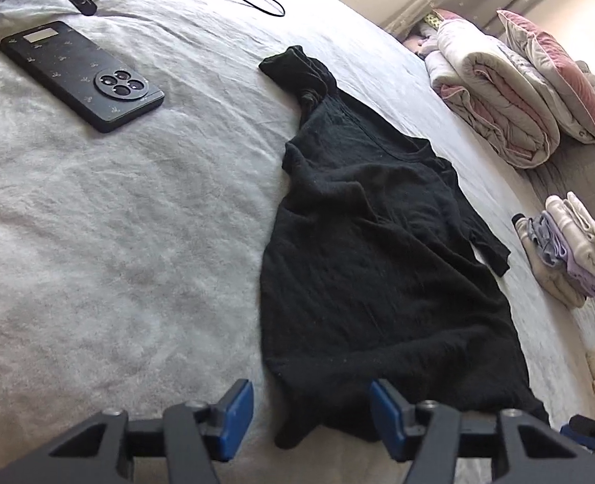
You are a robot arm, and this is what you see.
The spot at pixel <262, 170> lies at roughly 0.306 metres from the camera.
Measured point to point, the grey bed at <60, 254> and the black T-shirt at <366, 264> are 0.224 metres apart.
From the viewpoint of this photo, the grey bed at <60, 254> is 0.168 metres away.
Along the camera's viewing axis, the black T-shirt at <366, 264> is 0.304 metres out.
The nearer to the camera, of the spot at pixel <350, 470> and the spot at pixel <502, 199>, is the spot at pixel <350, 470>.
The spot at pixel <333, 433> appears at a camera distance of 0.194 metres.
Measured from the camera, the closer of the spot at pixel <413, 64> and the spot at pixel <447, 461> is the spot at pixel <447, 461>.
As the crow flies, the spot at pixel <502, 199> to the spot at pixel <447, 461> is 0.861 metres.
